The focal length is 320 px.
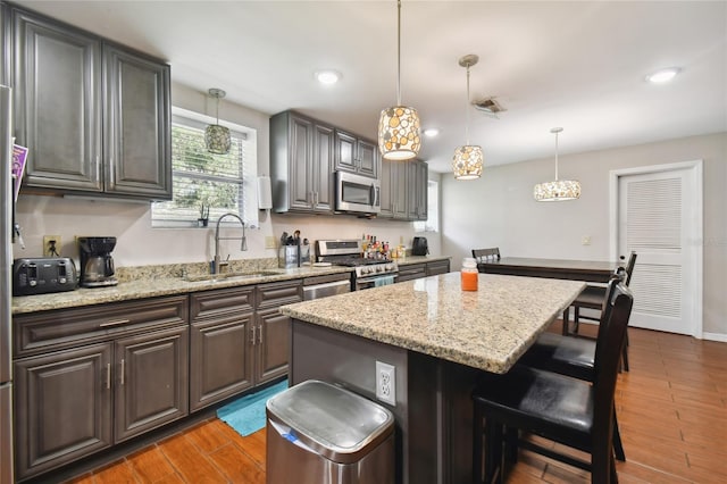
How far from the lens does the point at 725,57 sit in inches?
82.5

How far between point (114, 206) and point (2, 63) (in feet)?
2.88

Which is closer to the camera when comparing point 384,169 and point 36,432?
point 36,432

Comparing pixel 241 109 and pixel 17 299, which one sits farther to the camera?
pixel 241 109

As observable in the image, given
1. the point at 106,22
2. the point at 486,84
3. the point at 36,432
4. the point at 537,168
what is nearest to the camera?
the point at 36,432

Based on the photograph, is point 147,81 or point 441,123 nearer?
point 147,81

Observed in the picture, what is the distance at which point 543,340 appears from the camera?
169cm

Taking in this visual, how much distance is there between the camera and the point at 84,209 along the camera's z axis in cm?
206

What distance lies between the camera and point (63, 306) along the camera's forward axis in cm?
149

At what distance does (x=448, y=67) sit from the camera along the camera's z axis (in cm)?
222

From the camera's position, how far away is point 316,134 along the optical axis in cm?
323

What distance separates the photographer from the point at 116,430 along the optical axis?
169cm

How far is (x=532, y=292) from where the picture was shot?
1.73 meters

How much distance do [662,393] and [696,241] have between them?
2373 mm

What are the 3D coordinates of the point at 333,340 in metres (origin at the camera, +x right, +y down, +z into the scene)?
(-0.11, 0.37, 1.20)

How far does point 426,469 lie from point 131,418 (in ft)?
5.37

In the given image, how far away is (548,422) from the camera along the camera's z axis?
105 cm

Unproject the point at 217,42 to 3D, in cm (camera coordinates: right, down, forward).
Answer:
(-89, -121, 195)

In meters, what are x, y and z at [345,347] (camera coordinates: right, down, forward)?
(-0.06, 0.38, 1.16)

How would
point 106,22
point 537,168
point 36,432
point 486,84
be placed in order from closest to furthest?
point 36,432
point 106,22
point 486,84
point 537,168

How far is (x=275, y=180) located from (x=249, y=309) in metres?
1.34

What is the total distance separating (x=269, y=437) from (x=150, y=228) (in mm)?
1963

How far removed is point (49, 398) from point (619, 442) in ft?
9.31
